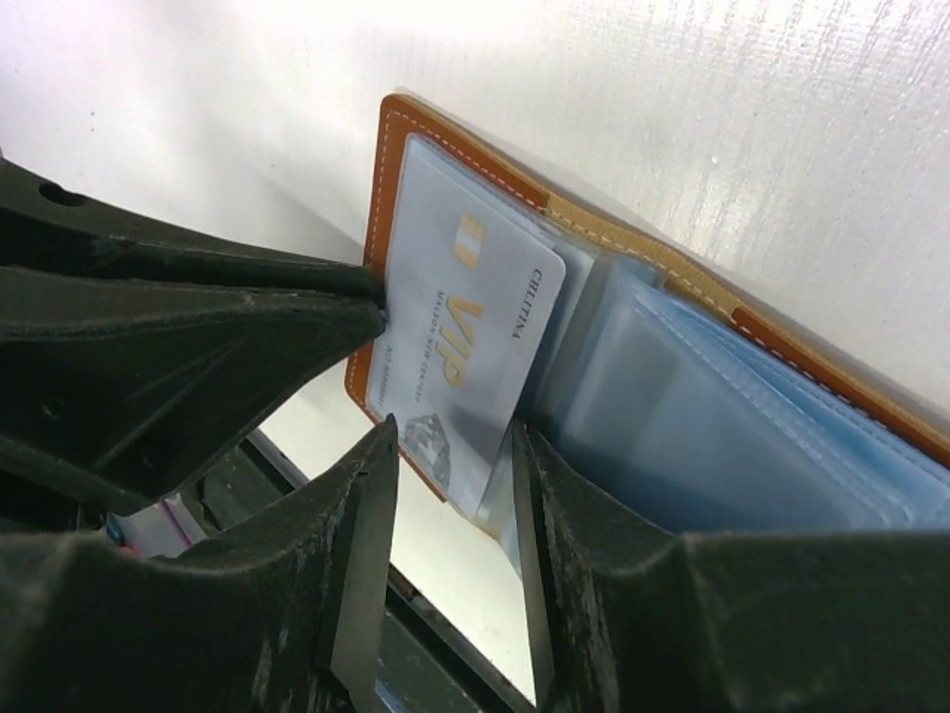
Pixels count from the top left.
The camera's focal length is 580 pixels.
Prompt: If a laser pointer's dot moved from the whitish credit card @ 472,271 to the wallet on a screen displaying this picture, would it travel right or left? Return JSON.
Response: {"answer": "right"}

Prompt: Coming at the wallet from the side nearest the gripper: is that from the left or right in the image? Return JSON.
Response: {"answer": "left"}

